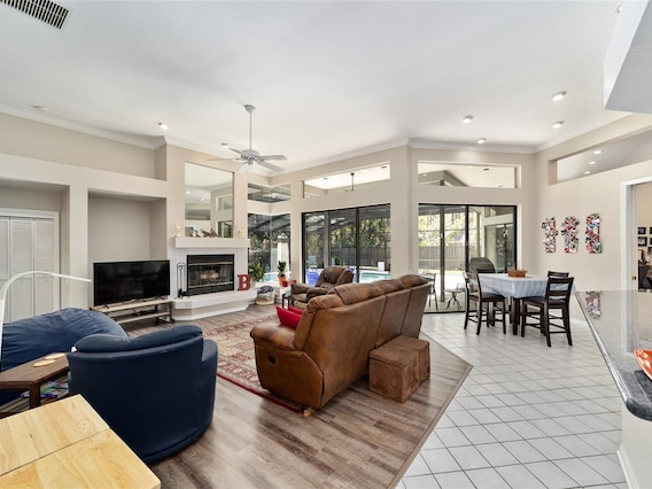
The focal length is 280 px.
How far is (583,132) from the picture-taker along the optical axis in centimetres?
471

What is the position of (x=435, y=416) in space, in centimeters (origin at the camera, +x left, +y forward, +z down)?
(-92, 233, 144)

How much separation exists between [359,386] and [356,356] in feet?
1.57

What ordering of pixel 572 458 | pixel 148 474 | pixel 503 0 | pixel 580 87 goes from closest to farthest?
1. pixel 148 474
2. pixel 572 458
3. pixel 503 0
4. pixel 580 87

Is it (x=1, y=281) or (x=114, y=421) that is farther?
(x=1, y=281)

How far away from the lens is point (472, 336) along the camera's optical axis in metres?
4.31

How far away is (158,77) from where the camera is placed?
3.52 metres

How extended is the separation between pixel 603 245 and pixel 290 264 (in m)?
6.31

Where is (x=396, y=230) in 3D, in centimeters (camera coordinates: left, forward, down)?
(-141, 555, -28)

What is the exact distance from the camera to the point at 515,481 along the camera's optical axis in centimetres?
164

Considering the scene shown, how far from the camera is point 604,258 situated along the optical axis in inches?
174

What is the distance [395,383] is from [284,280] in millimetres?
4967

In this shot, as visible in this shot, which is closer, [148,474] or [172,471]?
[148,474]

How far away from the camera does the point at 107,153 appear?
530cm

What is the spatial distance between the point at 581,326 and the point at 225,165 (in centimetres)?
748

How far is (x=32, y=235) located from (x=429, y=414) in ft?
20.5

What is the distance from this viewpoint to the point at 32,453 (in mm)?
944

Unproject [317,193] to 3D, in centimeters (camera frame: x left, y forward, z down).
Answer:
(20, 721, -129)

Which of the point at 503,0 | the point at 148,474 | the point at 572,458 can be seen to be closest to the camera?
the point at 148,474

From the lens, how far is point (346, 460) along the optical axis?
187cm

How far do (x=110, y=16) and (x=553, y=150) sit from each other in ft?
22.4

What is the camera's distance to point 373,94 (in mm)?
3803

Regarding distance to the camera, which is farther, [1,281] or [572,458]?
[1,281]
